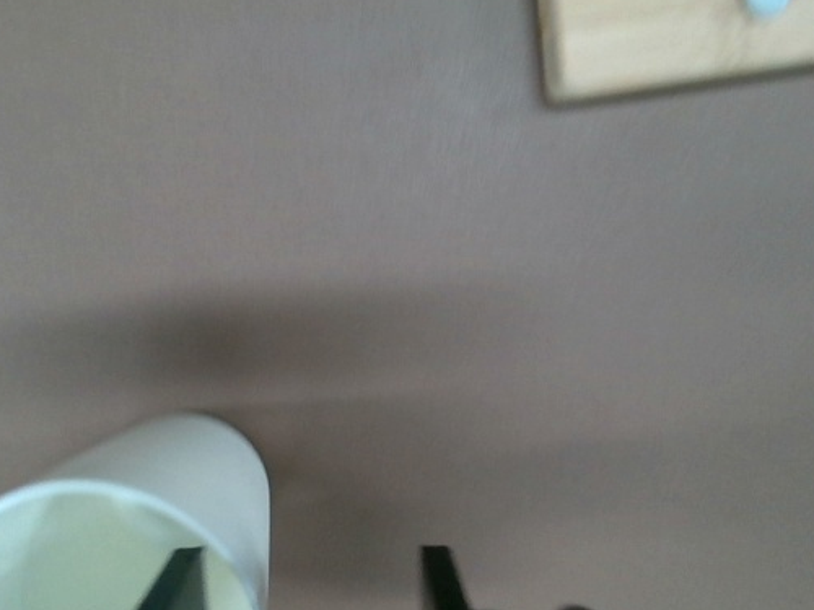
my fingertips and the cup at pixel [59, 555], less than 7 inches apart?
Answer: yes
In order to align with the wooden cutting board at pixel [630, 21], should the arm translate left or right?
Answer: right
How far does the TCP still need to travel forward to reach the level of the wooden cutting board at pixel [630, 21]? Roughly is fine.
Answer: 3 centimeters
